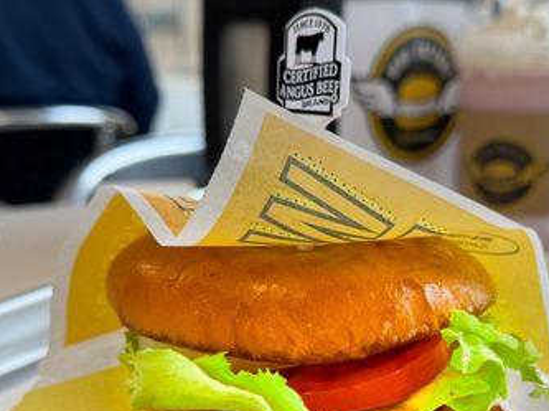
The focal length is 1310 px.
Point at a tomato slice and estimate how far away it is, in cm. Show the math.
Position in the image: (368, 378)
Edges: (300, 396), (447, 359)
Size in pixels = √((447 − 300)² + (396 − 359)²) = 152 px
Physical size ≈ 4.3 cm
Depth = focal length × physical size ÷ size in pixels = 1310 × 4.3 ÷ 152 = 37.1 cm
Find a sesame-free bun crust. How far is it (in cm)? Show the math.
Position in the image: (295, 296)
Edges: (111, 299), (493, 292)
Size in pixels = √((493 − 111)² + (299 − 292)²) = 382 px
Physical size ≈ 10.8 cm
Depth = focal length × physical size ÷ size in pixels = 1310 × 10.8 ÷ 382 = 37.0 cm
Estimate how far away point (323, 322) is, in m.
0.36
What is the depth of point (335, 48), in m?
0.36
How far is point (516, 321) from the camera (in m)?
0.43
